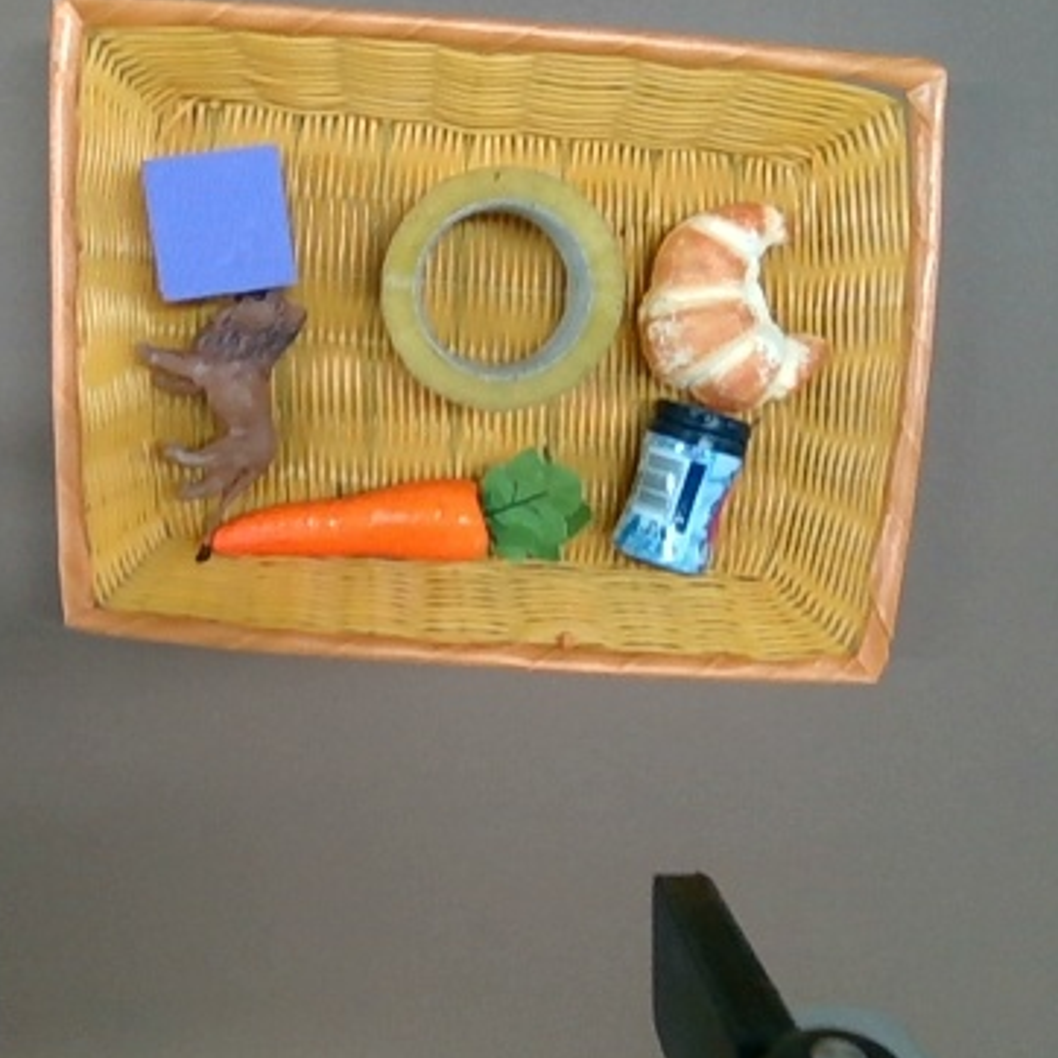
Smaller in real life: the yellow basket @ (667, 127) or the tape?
tape
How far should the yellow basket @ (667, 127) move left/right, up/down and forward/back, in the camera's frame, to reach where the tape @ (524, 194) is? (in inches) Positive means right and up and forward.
-3, -2, -1
